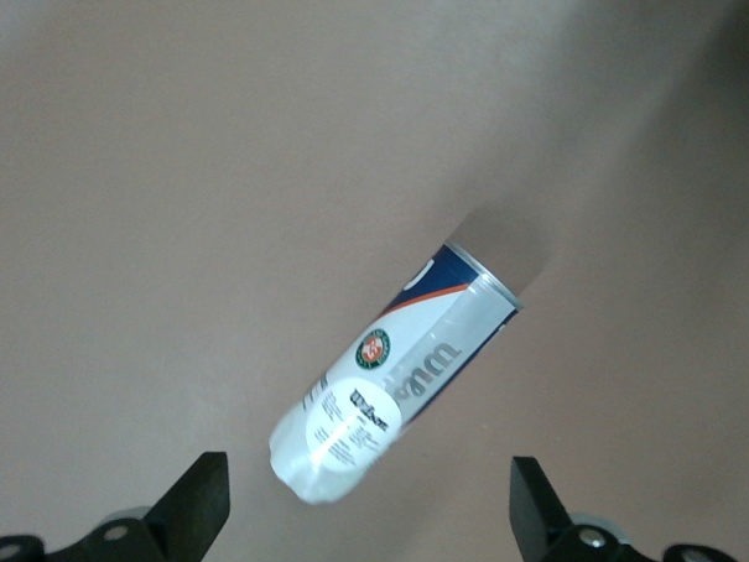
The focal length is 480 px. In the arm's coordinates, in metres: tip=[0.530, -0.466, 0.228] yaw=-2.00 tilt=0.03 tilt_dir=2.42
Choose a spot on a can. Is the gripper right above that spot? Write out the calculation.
Can: pixel (390, 391)
Going straight down, the gripper lands at: (386, 367)
Gap right in the image ≈ 0.002 m
Gap up in the image ≈ -0.017 m
Image right, in the arm's axes = (cos(yaw), sin(yaw)) = (cos(-2.00), sin(-2.00)) = (-0.416, -0.909)
Image up, in the arm's axes = (-sin(yaw), cos(yaw)) = (0.909, -0.416)
Move = gap right × image right + gap up × image up = 0.002 × (-0.416, -0.909) + (-0.017) × (0.909, -0.416) = (-0.016, 0.005) m
New position = tip + move = (0.530, -0.466) + (-0.016, 0.005) = (0.514, -0.461) m
Length of the move = √((-0.016)² + 0.005²) = 0.017 m
Lined up (within 0.02 m)? 0.017 < 0.02, so yes
